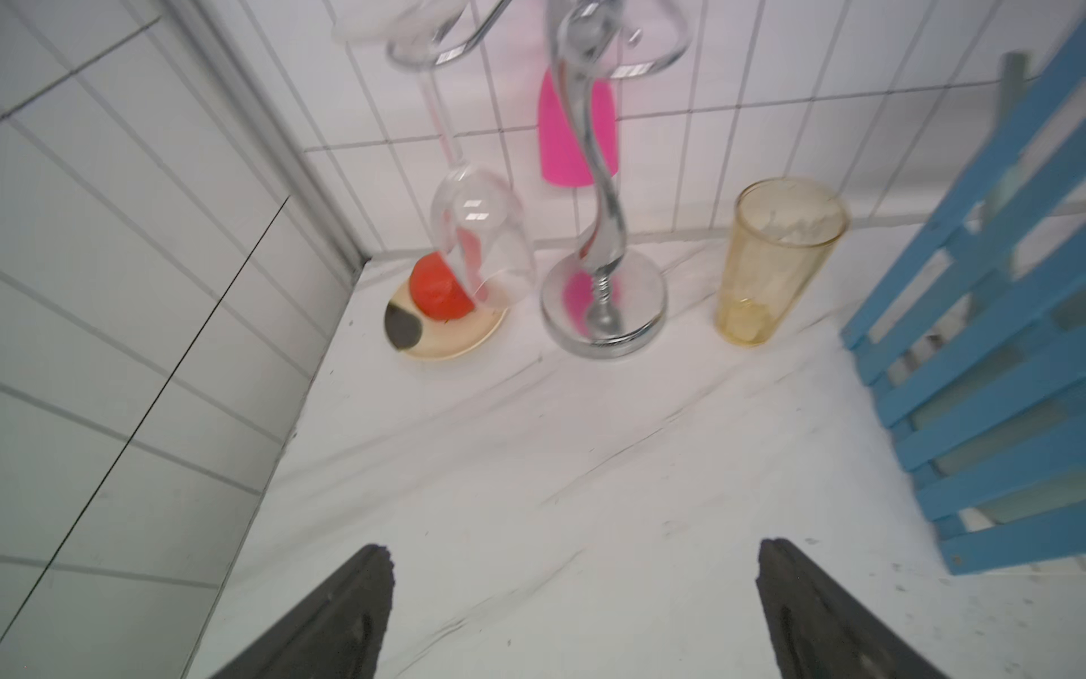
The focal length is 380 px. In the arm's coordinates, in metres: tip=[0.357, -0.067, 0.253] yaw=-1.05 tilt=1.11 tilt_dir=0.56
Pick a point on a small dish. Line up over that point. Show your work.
Small dish: at (447, 344)
Going straight down, the gripper lands at: (574, 611)
Error right in the image ≈ -0.133 m
Error up in the image ≈ 0.231 m
Image right, in the arm's axes = (cos(yaw), sin(yaw)) = (cos(-1.05), sin(-1.05)) = (0.498, -0.867)
Image up, in the arm's axes = (-sin(yaw), cos(yaw)) = (0.867, 0.498)
Move = error right × image right + error up × image up = -0.133 × (0.498, -0.867) + 0.231 × (0.867, 0.498) = (0.134, 0.230) m
Target = tip + move = (0.357, -0.067) + (0.134, 0.230) = (0.491, 0.163) m
Distance to move = √(0.134² + 0.230²) = 0.266 m
Lined up already (within 0.02 m)? 0.266 ≥ 0.02, so no
